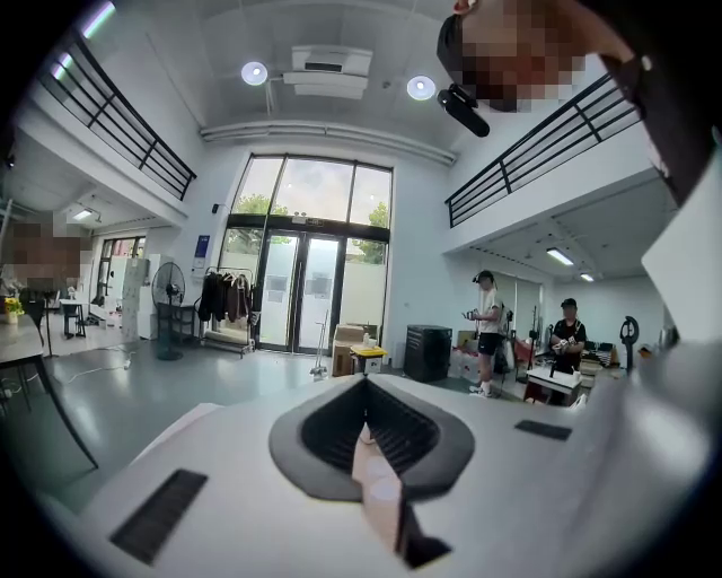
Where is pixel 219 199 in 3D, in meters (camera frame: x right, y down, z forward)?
(-2.977, -1.919, 2.716)

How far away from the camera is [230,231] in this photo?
119.46 inches

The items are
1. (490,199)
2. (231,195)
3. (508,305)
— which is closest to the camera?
(490,199)

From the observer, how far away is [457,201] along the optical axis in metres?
3.106

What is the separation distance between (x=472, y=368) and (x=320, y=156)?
5.395 metres

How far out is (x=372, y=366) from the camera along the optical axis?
6.632 ft

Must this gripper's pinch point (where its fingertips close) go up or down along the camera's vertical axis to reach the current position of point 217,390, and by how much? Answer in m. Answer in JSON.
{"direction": "down", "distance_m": 1.113}

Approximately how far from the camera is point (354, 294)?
10.951 ft

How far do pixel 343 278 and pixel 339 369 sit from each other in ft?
5.559

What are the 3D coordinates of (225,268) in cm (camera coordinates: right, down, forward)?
(-269.8, -43.9, 284.6)

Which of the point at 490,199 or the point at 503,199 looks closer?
the point at 503,199

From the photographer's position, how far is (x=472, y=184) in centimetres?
266.3

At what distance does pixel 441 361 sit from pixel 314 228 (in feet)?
10.941

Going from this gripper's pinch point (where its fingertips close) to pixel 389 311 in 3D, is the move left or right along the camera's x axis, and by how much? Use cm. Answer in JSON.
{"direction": "right", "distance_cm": 54.0}

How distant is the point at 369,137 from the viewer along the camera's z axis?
9.723 feet

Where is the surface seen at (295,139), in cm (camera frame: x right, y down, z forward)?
(-152.0, -349.2, 302.2)

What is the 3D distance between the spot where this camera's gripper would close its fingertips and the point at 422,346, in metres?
2.545

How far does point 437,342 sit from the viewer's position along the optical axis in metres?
2.402

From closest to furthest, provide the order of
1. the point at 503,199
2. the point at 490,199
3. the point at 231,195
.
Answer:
the point at 503,199 → the point at 490,199 → the point at 231,195

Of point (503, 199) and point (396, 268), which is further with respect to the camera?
point (396, 268)

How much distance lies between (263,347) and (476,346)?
428.4cm

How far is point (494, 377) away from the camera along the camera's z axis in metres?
2.783

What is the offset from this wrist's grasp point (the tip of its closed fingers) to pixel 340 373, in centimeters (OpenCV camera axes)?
(-31.6, 118.6, 227.0)

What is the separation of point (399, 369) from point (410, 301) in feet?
4.230

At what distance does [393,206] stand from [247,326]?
12.172ft

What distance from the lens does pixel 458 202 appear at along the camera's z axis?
309.5 cm

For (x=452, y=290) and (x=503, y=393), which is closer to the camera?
(x=503, y=393)
